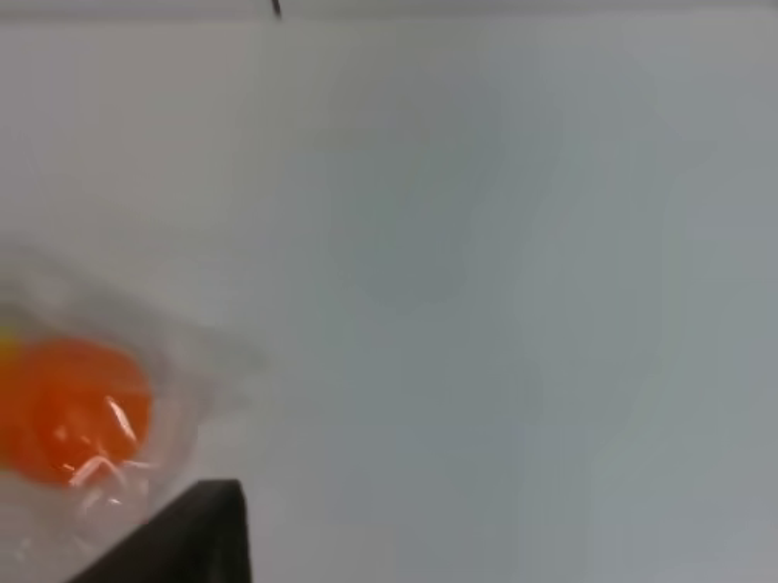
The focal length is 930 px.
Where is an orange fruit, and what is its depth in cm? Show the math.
Position in the image: (70, 412)
Edges: (75, 337), (75, 484)
Span in pixels = 484 - 337 = 147 px
Actual span ≈ 8.4 cm
Distance = focal length · actual span / span in pixels = 930 · 8.4 / 147 = 53.1 cm
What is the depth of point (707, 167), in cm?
61.2
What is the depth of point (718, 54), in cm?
65.5
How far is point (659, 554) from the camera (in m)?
0.50
